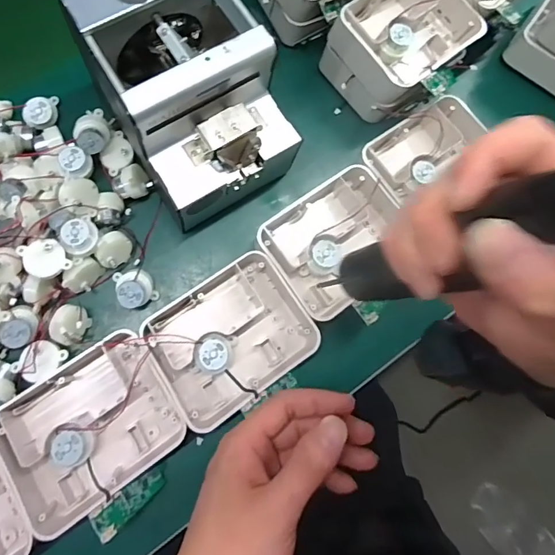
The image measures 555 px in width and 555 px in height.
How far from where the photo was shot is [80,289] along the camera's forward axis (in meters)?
0.39

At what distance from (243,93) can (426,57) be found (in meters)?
0.21

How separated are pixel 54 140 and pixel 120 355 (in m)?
0.21

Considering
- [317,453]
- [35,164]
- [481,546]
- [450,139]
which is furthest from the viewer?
[481,546]

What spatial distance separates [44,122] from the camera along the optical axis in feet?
1.28

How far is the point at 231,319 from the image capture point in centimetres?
41.9

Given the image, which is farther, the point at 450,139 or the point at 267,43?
the point at 450,139

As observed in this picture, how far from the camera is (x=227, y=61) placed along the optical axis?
29.9 cm

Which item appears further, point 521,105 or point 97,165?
point 521,105

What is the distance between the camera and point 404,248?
0.701 ft

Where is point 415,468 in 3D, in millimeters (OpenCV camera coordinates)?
(311, 421, 1192)

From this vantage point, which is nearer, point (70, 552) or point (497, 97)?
point (70, 552)

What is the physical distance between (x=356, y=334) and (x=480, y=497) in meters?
0.91

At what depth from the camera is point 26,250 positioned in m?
0.34

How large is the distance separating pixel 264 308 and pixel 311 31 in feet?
0.98

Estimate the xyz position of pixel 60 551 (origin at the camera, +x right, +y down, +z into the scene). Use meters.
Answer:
(-0.174, 0.208, 0.383)

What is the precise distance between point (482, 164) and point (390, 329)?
25.9 cm

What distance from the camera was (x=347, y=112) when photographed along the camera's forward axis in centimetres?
45.9

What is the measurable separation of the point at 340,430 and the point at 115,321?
8.88 inches

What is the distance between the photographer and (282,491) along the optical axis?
0.911 feet

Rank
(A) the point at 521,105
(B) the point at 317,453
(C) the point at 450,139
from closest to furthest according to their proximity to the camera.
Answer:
(B) the point at 317,453 → (C) the point at 450,139 → (A) the point at 521,105

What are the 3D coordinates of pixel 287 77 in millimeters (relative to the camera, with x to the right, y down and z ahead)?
(11, -228, 465)

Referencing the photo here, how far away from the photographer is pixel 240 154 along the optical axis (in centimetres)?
35.5
